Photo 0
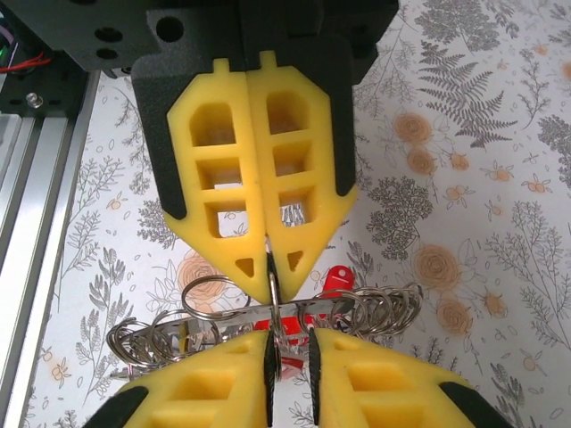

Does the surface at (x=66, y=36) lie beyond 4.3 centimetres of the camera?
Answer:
yes
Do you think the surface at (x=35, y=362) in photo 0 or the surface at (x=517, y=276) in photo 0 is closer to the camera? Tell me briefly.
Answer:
The surface at (x=35, y=362) in photo 0 is nearer.
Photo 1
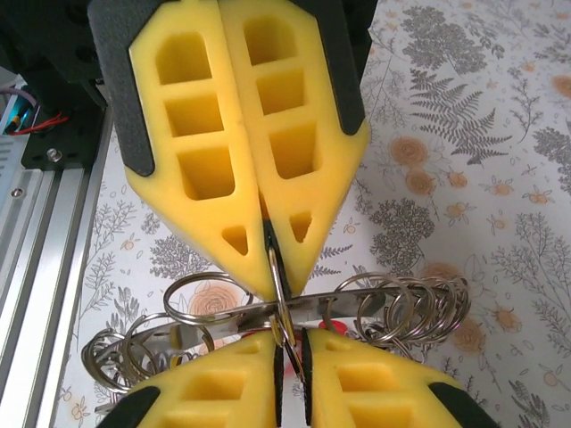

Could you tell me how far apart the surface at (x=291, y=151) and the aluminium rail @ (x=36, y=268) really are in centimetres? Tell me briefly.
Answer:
Somewhere around 32.6 centimetres.
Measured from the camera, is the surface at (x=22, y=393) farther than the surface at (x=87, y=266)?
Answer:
no
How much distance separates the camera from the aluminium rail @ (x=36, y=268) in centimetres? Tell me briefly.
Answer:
30.6 centimetres.
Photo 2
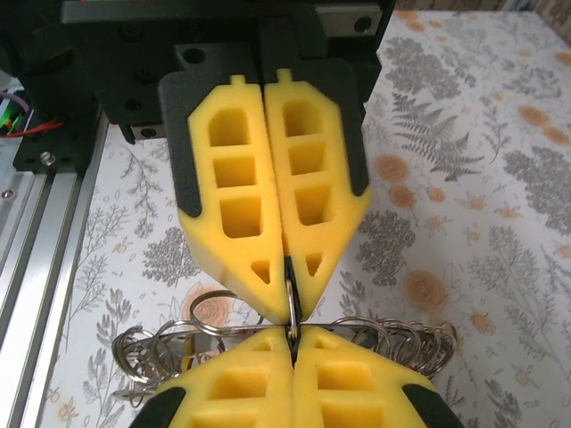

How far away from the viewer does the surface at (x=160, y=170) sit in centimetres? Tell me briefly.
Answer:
Roughly 37.2 centimetres from the viewpoint.
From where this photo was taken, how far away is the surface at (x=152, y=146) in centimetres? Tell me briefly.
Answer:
That's 39.0 centimetres.
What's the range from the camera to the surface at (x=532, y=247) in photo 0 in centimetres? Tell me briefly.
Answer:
About 31.1 centimetres.
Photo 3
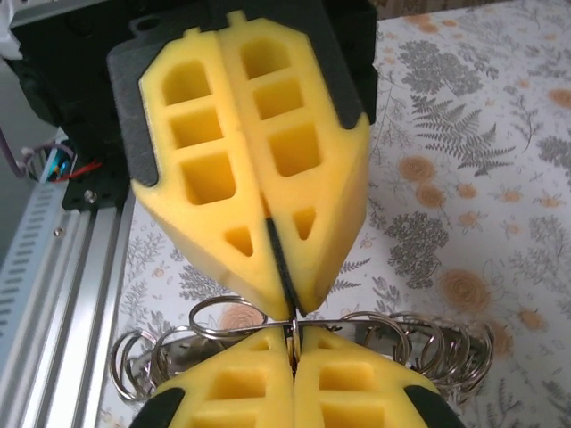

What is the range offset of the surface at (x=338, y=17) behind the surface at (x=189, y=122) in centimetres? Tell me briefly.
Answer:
4.0 centimetres behind.
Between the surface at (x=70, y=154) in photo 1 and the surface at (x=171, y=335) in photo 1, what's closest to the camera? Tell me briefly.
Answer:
The surface at (x=171, y=335) in photo 1 is nearer.
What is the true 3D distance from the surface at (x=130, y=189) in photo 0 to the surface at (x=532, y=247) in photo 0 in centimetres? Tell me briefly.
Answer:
36.2 centimetres
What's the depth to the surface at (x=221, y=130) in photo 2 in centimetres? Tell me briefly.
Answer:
Around 9.6 centimetres.
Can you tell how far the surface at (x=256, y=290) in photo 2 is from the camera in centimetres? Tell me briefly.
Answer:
I'd say 8.8 centimetres.
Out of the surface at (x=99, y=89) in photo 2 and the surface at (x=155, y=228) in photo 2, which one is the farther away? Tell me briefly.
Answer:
I think the surface at (x=155, y=228) in photo 2.
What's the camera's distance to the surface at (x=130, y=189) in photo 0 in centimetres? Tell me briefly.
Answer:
30.5 centimetres.
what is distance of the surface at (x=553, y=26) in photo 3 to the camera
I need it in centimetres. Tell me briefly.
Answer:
54.7 centimetres from the camera.
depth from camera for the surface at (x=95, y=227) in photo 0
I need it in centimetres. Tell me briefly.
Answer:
Maybe 28.8 centimetres.
